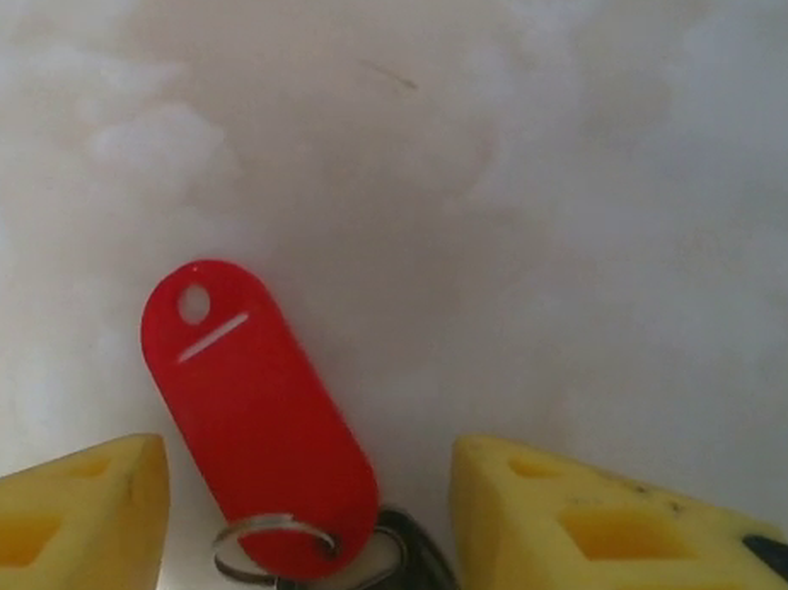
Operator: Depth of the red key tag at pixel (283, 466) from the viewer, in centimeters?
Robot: Approximately 9.3 centimeters.
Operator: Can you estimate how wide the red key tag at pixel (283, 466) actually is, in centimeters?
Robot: Roughly 2.1 centimeters.
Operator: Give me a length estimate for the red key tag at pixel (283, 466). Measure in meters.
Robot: Around 0.048 meters, longest side.
